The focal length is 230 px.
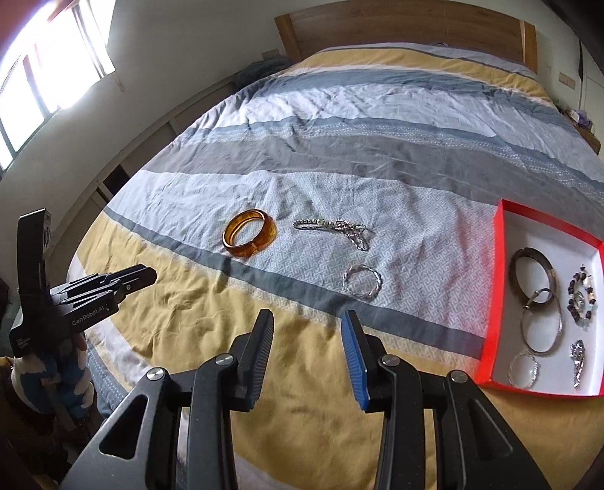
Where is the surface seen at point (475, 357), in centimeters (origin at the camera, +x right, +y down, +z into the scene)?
(15.5, 9.3, 15.8)

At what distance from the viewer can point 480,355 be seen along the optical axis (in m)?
0.157

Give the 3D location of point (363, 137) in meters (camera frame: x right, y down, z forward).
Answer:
(0.108, -0.231, 0.400)

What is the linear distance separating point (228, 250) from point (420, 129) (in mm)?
436

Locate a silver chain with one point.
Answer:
[335,226]

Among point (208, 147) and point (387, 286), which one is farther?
point (208, 147)

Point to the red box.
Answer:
[500,264]

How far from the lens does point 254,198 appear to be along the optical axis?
359 millimetres

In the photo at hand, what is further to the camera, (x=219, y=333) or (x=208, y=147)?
(x=208, y=147)

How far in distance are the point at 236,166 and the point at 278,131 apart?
15.5 centimetres

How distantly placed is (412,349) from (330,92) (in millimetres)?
802

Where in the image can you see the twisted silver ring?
(362, 282)

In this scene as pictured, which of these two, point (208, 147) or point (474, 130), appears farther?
point (208, 147)

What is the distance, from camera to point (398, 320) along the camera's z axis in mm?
201

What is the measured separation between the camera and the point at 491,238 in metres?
0.215

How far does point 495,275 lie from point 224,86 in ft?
6.640

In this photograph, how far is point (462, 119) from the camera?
394 mm

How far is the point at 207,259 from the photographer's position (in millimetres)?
313

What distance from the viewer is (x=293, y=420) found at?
0.167m

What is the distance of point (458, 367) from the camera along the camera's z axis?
0.159 meters
